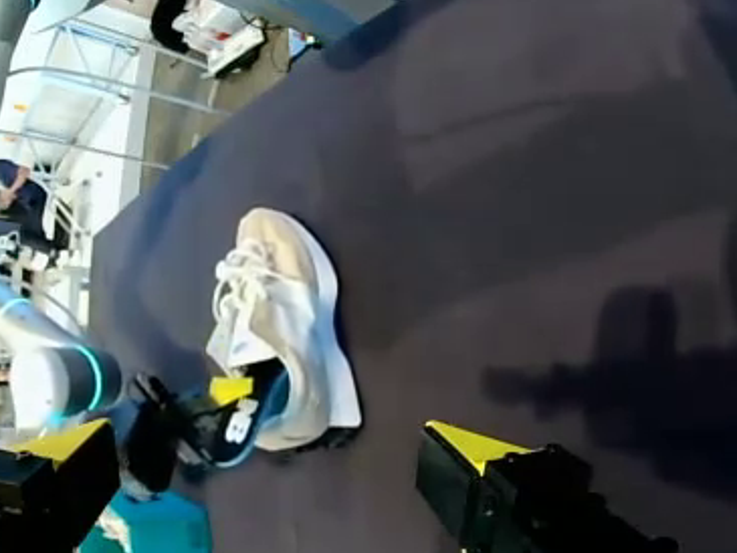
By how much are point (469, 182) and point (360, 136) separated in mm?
155

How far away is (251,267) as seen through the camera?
425mm

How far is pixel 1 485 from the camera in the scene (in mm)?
47

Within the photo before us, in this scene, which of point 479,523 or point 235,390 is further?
point 235,390

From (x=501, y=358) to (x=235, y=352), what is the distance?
9.91 inches

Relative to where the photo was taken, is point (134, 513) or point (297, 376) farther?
point (134, 513)

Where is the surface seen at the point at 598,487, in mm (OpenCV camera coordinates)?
(197, 165, 280)

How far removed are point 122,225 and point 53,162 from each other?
13.848 feet

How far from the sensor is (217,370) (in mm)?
602

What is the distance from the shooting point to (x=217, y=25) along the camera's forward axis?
6.583ft

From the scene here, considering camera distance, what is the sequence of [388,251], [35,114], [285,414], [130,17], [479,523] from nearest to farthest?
[479,523], [285,414], [388,251], [130,17], [35,114]

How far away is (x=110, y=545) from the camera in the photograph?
0.705m

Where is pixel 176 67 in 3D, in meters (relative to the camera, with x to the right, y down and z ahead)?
(-1.357, -1.580, 2.676)

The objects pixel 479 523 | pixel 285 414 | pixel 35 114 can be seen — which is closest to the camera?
pixel 479 523

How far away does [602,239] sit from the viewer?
1.018ft

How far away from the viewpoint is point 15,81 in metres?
2.315

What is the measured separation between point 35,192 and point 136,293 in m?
3.042

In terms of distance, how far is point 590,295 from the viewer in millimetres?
312

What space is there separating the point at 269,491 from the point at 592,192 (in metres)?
0.501

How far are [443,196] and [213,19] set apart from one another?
223.7 centimetres

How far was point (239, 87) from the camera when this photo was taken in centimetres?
206.3

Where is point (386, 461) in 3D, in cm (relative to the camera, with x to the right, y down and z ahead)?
(2.5, 18.6, 40.7)

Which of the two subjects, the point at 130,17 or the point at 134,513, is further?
the point at 130,17
